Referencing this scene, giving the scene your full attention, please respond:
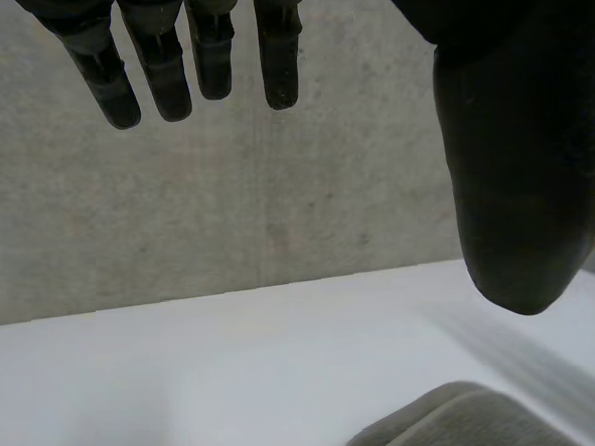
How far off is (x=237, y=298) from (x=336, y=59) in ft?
1.504

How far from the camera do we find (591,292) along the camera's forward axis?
0.719 metres

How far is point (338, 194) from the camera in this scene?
76.3cm

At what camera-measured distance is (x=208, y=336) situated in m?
0.583

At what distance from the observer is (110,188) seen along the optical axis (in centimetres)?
62.4

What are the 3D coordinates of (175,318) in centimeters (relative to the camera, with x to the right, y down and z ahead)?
(-19.8, 15.6, 63.7)

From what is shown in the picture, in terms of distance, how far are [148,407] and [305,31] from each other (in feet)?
1.988

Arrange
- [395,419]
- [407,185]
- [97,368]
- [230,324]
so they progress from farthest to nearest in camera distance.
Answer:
[407,185] → [230,324] → [97,368] → [395,419]

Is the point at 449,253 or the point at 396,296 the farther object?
the point at 449,253

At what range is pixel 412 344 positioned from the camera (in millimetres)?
555

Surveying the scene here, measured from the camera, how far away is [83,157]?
23.63 inches

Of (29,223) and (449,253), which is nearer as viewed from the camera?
(29,223)

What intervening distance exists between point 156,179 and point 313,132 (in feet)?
0.936

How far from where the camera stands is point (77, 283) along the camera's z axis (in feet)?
2.103

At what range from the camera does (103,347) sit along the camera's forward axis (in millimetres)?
557

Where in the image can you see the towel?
(479, 428)

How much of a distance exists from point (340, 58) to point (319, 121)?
114 millimetres

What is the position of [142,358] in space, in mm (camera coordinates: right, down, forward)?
(-211, 185, 530)
